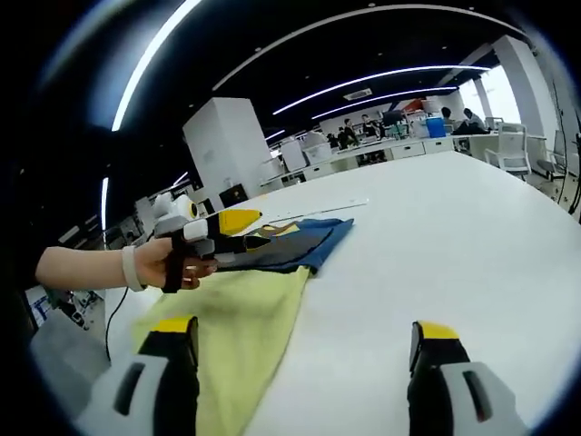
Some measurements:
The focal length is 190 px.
larger camera distance point (271,231) or point (160,315)	point (271,231)
depth of the template at (289,247)	332mm
point (359,84) vs point (342,340) farther	point (359,84)
point (242,105) depth value	2786mm
true distance the template at (289,247) to point (342,340)	208mm
camera range to point (272,359)	142mm
depth reading for point (378,312)	155mm
